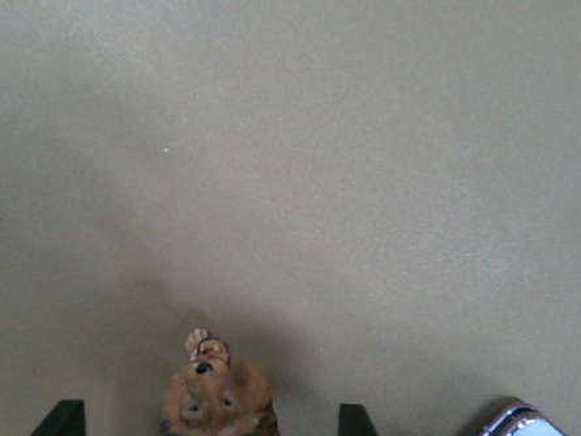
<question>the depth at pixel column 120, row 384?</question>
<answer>17.9 centimetres</answer>
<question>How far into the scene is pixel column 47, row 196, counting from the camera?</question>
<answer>17.2 centimetres</answer>
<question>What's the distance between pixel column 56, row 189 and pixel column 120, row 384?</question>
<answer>7.5 centimetres</answer>
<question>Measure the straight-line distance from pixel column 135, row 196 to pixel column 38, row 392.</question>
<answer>8.3 centimetres</answer>
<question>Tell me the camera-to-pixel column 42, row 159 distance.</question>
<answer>17.1 centimetres</answer>
